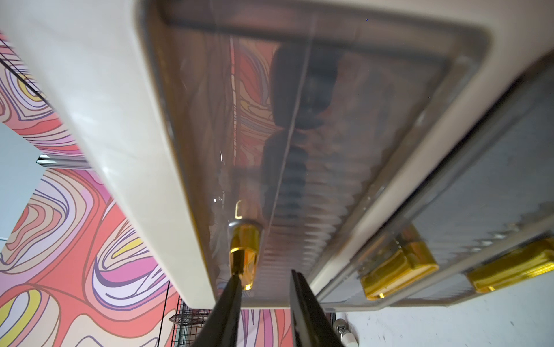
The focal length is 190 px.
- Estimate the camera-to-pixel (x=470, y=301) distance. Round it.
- 7 in
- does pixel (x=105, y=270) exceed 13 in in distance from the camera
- Yes
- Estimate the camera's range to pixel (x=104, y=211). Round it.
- 26 in
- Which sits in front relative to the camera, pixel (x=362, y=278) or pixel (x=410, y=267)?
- Pixel (x=410, y=267)
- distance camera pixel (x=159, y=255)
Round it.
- 4 in
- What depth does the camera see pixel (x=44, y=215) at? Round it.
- 25 in
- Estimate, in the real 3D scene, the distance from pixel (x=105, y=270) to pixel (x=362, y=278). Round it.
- 29 in
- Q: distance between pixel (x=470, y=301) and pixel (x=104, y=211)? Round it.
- 35 in
